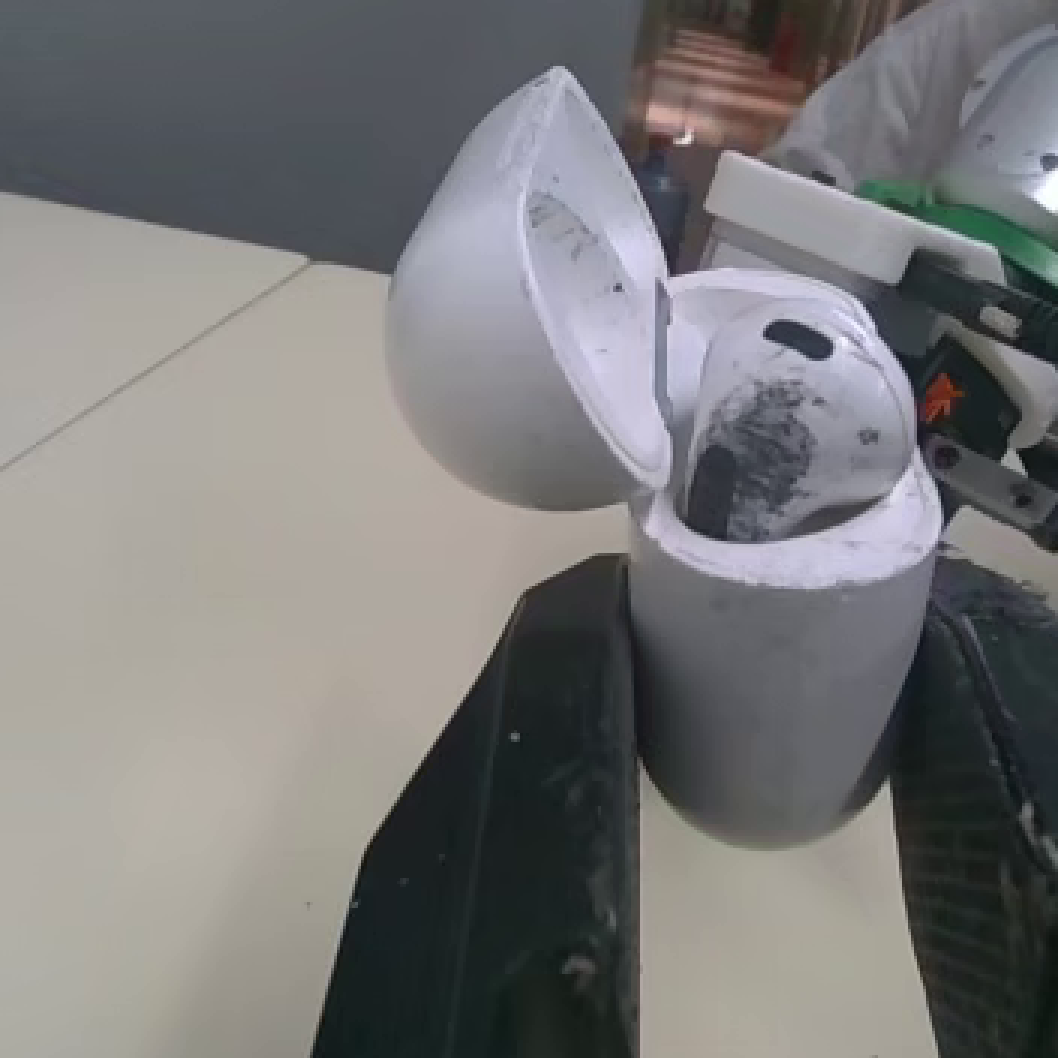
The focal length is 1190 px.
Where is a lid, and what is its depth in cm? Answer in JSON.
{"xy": [530, 281], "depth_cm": 6.6}
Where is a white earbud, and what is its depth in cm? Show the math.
Pixel: (804, 416)
Opposite edges: (699, 412), (914, 438)
Apparent size = sqrt((914 - 699)^2 + (438 - 412)^2) = 217 px
True size ≈ 1.3 cm
Distance from the camera = focal length * true size / apparent size = 1190 * 1.3 / 217 = 7.1 cm
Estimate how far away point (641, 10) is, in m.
0.864
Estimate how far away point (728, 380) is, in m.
0.074
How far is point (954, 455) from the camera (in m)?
0.274
